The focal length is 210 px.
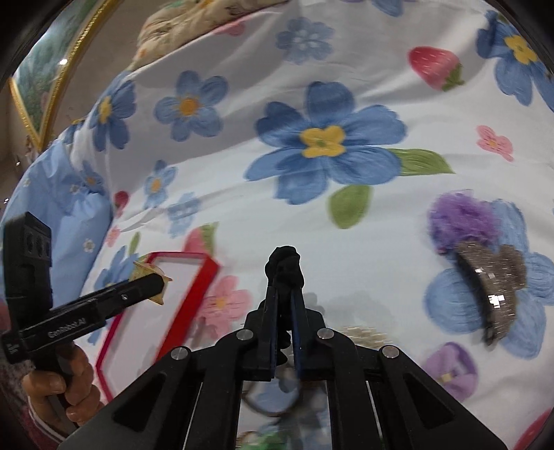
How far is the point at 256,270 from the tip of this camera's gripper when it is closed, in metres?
0.12

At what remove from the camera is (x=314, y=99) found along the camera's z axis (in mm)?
332

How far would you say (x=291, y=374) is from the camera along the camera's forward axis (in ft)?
0.51

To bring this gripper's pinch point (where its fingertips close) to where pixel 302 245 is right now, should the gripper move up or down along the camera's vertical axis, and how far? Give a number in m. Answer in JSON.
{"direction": "up", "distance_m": 0.028}

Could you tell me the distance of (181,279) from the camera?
30.5 centimetres

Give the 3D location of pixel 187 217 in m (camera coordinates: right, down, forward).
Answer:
(-0.194, -0.042, 0.409)

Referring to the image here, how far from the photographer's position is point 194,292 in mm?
244

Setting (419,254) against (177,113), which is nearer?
(419,254)

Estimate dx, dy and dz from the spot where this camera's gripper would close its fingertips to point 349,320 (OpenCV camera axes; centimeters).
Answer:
(5.6, 3.4, 3.5)

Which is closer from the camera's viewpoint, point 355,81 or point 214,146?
point 355,81

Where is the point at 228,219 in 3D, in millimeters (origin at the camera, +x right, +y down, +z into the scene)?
(-82, -28, 324)

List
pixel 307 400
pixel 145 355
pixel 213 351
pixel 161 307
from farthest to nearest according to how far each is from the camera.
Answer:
pixel 161 307 → pixel 145 355 → pixel 307 400 → pixel 213 351

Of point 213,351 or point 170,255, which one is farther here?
point 170,255

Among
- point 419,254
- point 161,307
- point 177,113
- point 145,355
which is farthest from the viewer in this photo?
point 177,113

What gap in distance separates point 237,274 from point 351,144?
261 millimetres

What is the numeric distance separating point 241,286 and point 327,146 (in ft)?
0.84

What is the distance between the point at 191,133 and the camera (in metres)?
0.40

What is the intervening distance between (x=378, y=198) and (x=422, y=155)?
0.11 m

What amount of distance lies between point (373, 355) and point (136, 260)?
19.93 inches

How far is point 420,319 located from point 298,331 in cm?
12.0

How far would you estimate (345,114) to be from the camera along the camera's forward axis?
1.069ft

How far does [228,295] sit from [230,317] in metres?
0.03

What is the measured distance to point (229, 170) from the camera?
15.73 inches

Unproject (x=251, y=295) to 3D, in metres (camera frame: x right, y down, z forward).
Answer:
(-0.032, 0.064, 0.226)

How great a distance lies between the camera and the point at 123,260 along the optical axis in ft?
1.45

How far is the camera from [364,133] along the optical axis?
0.30 m

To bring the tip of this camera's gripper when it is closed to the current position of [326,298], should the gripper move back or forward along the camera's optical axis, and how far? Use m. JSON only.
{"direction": "forward", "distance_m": 0.058}
